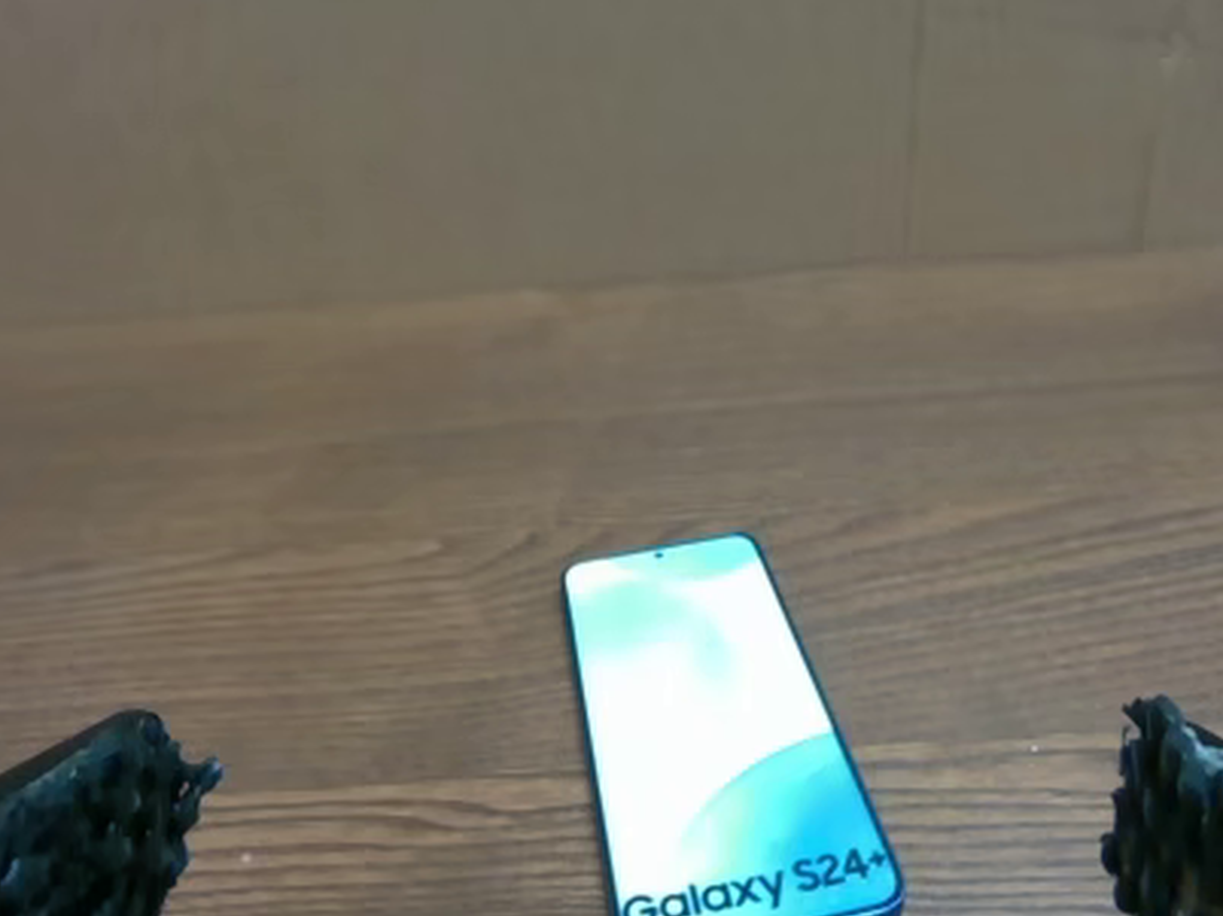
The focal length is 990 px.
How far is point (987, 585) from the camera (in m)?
0.36
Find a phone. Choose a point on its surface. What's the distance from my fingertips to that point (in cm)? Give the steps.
Where the fingertips would meet: pixel (649, 763), depth ≈ 9.5 cm
Phone: pixel (749, 853), depth ≈ 26.3 cm
Forward = object depth - fingertip depth = 26.3 - 9.5 = 16.8 cm
Right of the fingertips ≈ 2.5 cm
Down from the fingertips ≈ 8.4 cm
Distance = √(forward² + right² + down²) = √(16.8² + 2.5² + 8.4²) = 18.9 cm
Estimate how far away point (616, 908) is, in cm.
25.5
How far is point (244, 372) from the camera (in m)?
0.56
